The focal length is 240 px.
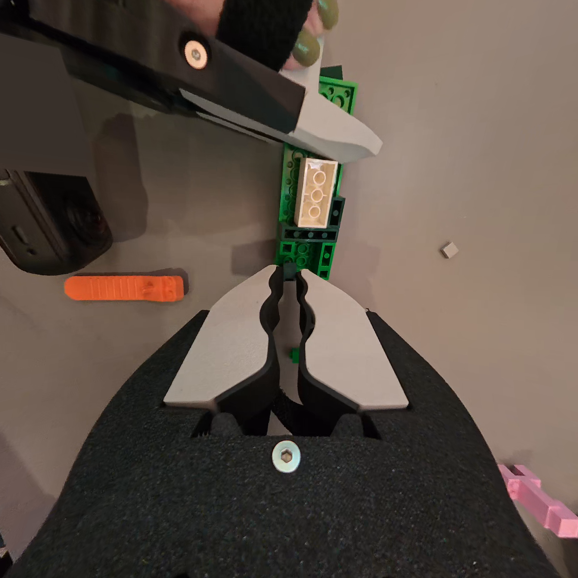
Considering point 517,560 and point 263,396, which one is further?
point 263,396

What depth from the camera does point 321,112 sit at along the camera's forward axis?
0.304 ft

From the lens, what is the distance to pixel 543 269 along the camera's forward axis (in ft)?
0.552

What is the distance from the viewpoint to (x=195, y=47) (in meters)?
0.068

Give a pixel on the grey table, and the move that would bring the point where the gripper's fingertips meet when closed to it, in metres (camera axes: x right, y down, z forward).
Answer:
[469,156], offset (0.116, -0.076, 0.013)

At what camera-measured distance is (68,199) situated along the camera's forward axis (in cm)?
10.7

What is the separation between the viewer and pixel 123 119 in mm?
146

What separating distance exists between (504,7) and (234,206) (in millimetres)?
200

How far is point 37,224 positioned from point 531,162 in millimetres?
271

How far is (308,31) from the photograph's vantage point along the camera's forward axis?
8.4 cm

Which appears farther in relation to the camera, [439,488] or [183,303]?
[183,303]

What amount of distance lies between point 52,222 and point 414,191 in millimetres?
191

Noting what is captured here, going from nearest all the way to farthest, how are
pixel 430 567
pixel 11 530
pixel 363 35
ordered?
pixel 430 567, pixel 363 35, pixel 11 530

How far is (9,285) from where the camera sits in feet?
0.512

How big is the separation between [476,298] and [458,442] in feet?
0.491

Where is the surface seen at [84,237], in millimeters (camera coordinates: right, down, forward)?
(-95, -24, 113)

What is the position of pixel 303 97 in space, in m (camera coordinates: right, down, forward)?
(0.005, -0.069, 0.087)

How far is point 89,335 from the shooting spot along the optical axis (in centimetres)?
16.3
